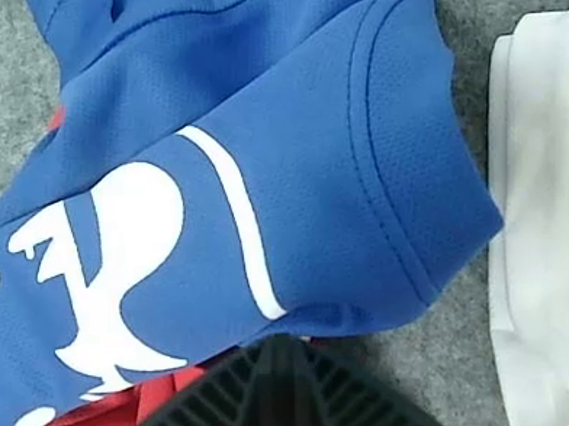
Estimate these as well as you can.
Between the blue shirt located at column 247, row 154 and the spot at pixel column 93, row 161, the one closer to the camera is the blue shirt located at column 247, row 154.
Out of the spot at pixel column 546, row 223 and the spot at pixel column 417, row 113, the one further from the camera is the spot at pixel column 546, row 223.
Depth comparison of the spot at pixel column 230, row 377 and the spot at pixel column 391, row 100: the farther is the spot at pixel column 391, row 100.
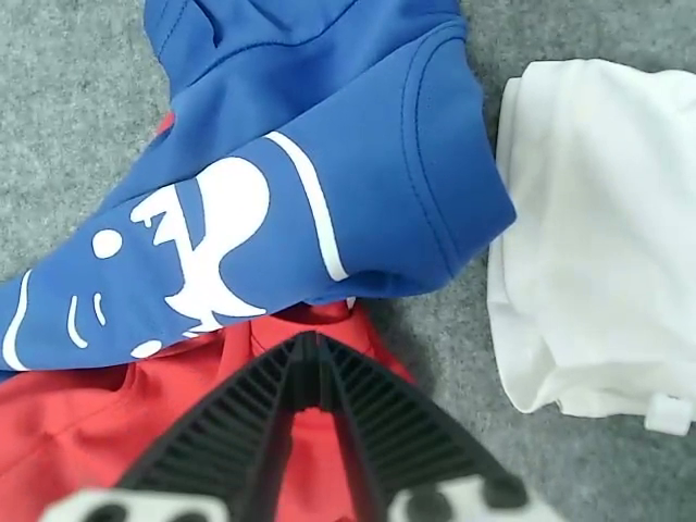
Between the spot at pixel column 24, row 149 and the red shirt located at column 120, row 429, the one closer to the camera is the red shirt located at column 120, row 429.
Out of the blue shirt located at column 326, row 140 and the spot at pixel column 376, row 493, the one further from the camera is the blue shirt located at column 326, row 140.
Depth comparison of the spot at pixel column 383, row 64 and the spot at pixel column 164, row 114: the farther is the spot at pixel column 164, row 114.
